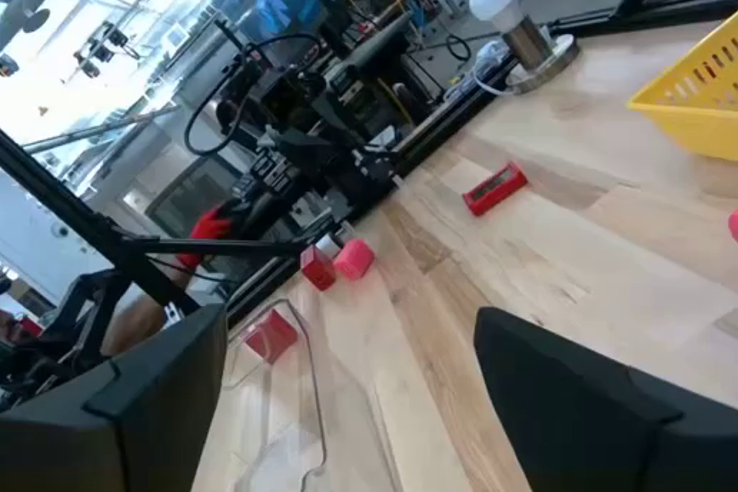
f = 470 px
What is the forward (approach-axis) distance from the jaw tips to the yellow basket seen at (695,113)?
Around 19.7 centimeters
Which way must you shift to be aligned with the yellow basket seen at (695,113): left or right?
Right
